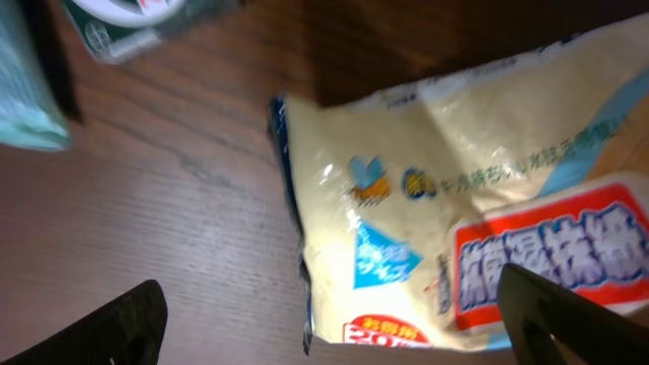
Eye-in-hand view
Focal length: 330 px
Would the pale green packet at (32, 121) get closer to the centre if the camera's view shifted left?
yes
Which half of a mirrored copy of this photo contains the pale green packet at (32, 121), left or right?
right
